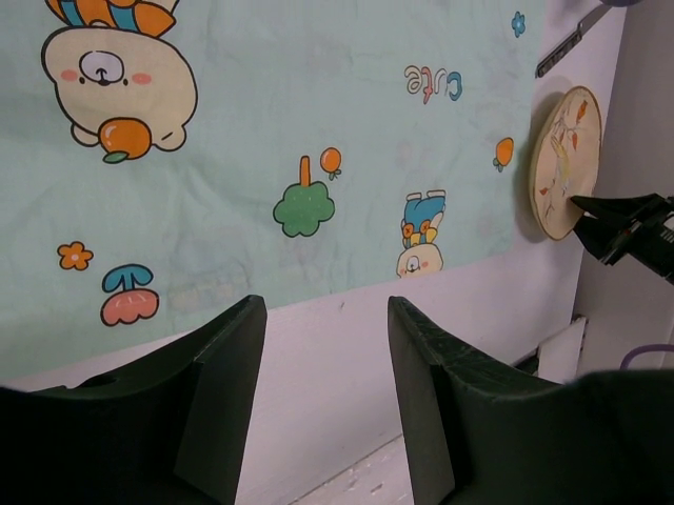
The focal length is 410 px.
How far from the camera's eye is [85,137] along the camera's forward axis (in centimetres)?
21.2

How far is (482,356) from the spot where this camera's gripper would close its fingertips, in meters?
0.071

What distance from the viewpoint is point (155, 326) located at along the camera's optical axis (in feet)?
0.853

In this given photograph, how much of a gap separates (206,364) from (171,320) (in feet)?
0.646

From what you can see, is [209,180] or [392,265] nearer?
[209,180]

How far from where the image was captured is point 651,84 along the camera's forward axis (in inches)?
25.78

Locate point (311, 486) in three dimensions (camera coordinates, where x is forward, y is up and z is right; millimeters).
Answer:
(392, -219, -28)

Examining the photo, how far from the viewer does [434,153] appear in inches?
15.60

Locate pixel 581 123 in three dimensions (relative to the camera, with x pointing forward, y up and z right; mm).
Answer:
(571, 189, 338)

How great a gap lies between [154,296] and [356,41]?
0.760 ft

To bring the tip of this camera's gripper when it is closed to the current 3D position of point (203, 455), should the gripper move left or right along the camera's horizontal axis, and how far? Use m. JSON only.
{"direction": "left", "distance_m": 0.022}

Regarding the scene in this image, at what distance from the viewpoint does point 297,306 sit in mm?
332

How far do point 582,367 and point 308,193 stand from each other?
76.4cm

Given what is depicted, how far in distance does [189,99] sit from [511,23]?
0.366 meters

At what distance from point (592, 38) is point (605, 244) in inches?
11.27

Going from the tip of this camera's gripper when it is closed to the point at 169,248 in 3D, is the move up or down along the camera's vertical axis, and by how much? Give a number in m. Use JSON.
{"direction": "up", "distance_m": 0.022}

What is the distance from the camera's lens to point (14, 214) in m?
0.201

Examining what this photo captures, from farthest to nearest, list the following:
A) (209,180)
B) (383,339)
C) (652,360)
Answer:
(652,360) > (383,339) > (209,180)

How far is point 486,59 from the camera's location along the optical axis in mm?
416

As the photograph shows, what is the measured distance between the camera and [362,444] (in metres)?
0.431

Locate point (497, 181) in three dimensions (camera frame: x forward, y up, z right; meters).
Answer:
(0.481, 0.090, 0.184)

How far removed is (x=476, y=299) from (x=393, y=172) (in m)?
0.232

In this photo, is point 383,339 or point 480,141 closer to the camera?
point 383,339

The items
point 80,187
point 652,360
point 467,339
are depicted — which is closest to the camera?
point 80,187

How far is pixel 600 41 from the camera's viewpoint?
58.2 cm

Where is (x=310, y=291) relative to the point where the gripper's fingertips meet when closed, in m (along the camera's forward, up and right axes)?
(0.187, -0.011, -0.018)

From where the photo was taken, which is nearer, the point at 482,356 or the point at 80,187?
the point at 482,356
